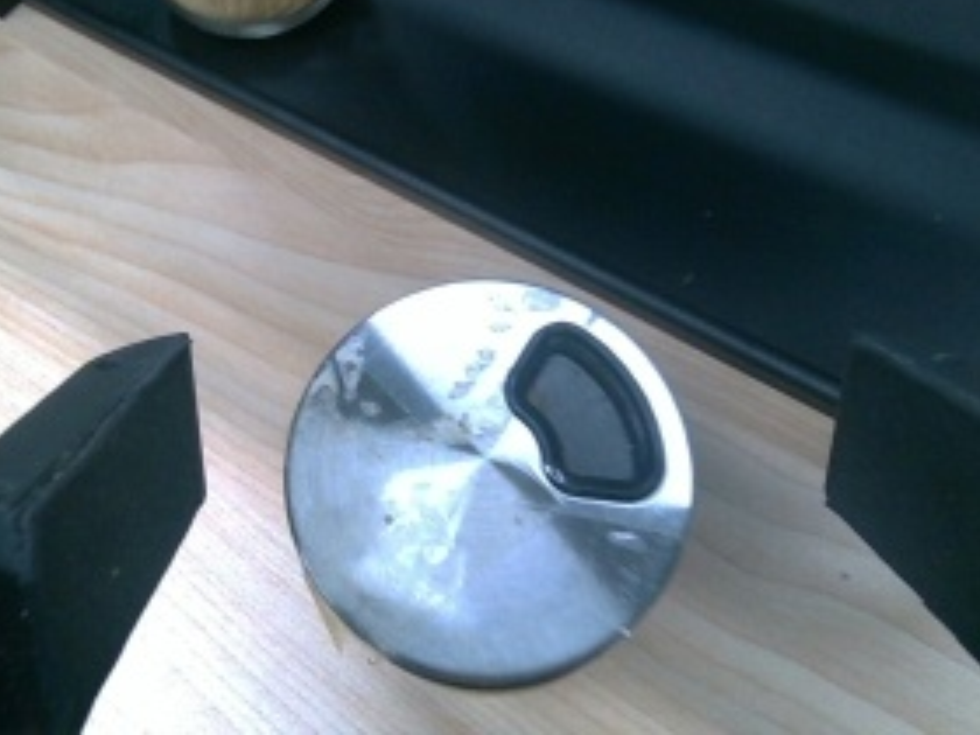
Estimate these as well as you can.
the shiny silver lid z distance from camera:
104 millimeters
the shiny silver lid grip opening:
56 millimeters
